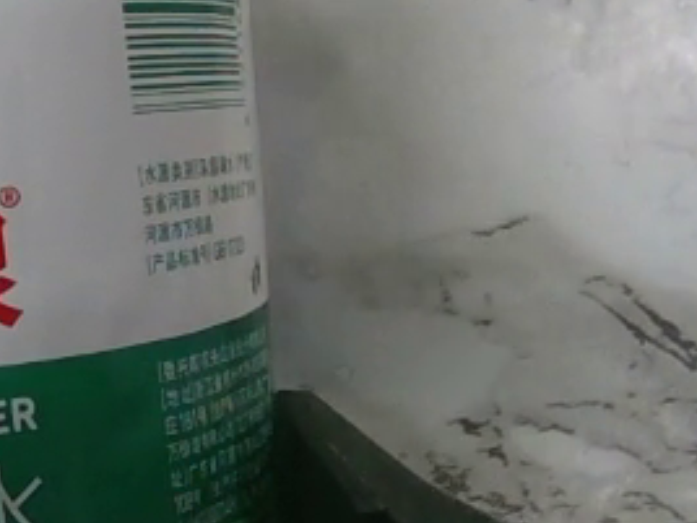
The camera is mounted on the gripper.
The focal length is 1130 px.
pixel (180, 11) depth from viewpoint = 10.8 cm
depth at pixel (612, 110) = 18.3 cm
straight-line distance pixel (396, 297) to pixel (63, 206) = 9.5 cm
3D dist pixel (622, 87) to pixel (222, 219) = 8.9 cm
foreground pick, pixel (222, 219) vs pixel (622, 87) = Pixel (222, 219)
